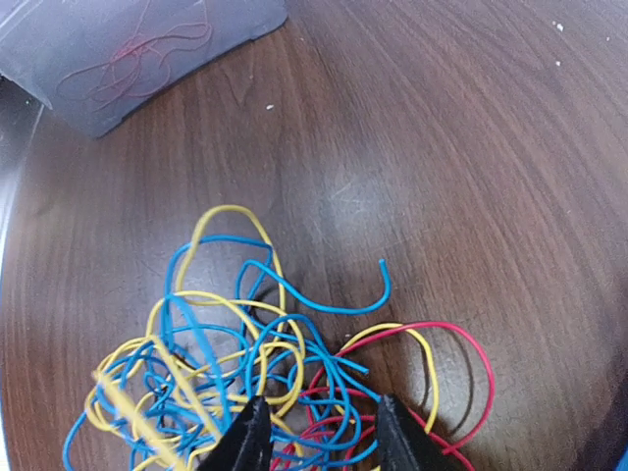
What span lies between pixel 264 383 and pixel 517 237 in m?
0.129

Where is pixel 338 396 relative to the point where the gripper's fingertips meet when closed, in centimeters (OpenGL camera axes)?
(0.6, -1.2, -3.3)

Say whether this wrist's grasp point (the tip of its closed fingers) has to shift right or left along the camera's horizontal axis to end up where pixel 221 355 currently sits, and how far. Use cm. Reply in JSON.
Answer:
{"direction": "left", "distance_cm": 4.7}

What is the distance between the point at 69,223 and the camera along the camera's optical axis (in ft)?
0.664

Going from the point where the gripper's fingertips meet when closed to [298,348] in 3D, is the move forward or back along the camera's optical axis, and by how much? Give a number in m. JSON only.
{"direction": "forward", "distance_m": 0.039}

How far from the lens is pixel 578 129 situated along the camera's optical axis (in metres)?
0.147

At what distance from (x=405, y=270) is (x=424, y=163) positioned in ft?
0.183

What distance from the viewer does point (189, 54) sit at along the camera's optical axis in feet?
0.699

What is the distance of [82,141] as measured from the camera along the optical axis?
0.238m

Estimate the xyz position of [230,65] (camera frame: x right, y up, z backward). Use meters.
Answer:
(-0.067, 0.127, -0.224)

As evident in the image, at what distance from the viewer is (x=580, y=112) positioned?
0.150 metres

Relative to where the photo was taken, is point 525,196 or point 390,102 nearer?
point 525,196

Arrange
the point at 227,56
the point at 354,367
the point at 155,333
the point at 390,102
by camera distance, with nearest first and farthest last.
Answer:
the point at 354,367 → the point at 155,333 → the point at 390,102 → the point at 227,56

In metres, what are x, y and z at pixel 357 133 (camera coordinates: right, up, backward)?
(0.021, 0.054, -0.174)

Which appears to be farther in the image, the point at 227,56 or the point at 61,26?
the point at 227,56

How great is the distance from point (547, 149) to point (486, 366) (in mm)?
117

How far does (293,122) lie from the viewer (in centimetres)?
18.6

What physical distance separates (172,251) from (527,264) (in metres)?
0.179

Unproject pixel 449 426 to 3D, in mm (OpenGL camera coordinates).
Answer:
(53, -78, -112)

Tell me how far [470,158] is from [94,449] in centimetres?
26.5

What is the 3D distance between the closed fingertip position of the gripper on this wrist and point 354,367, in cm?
3.6

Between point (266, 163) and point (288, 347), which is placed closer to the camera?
point (288, 347)

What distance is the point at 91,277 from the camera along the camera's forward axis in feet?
0.584

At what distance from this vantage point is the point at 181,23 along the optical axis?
0.186 metres

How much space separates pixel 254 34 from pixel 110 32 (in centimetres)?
11.1

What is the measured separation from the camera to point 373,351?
5.16 inches

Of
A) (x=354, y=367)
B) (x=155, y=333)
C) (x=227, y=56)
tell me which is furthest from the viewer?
(x=227, y=56)
